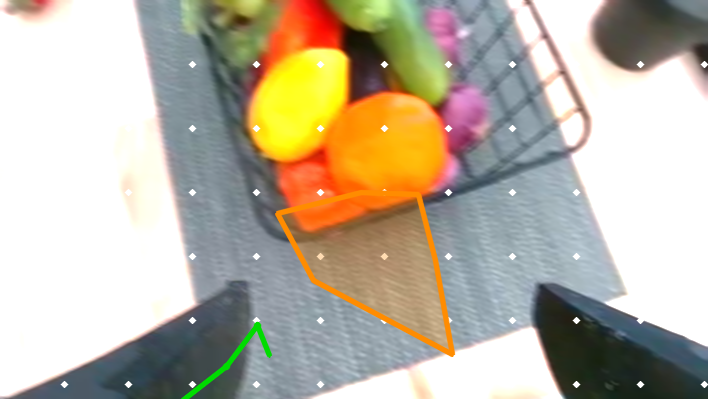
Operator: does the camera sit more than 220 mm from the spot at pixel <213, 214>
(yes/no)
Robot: yes
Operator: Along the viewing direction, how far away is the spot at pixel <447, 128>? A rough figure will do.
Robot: 334 mm
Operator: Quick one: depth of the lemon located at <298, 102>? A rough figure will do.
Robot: 277 mm
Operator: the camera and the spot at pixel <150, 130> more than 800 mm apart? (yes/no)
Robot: no
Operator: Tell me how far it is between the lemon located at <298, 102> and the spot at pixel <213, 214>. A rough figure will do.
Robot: 151 mm
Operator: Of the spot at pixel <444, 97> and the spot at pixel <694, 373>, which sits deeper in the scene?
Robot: the spot at pixel <444, 97>
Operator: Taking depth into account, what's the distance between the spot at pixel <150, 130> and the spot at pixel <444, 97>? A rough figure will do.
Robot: 252 mm
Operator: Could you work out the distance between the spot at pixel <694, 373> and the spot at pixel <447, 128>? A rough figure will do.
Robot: 283 mm
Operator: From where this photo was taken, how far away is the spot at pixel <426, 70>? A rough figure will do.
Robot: 314 mm
